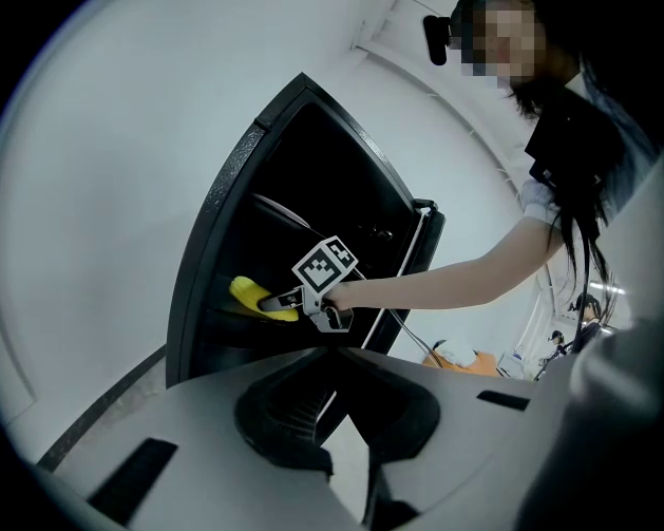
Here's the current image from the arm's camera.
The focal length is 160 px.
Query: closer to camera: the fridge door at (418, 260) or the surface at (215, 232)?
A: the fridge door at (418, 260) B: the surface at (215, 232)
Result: B
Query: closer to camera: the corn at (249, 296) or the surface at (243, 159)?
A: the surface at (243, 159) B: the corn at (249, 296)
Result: A
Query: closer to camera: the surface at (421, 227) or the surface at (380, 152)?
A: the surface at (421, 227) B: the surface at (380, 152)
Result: B
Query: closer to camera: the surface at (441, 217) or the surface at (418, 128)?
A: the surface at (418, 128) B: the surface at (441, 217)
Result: B
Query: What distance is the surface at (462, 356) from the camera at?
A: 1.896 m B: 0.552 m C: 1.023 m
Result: C
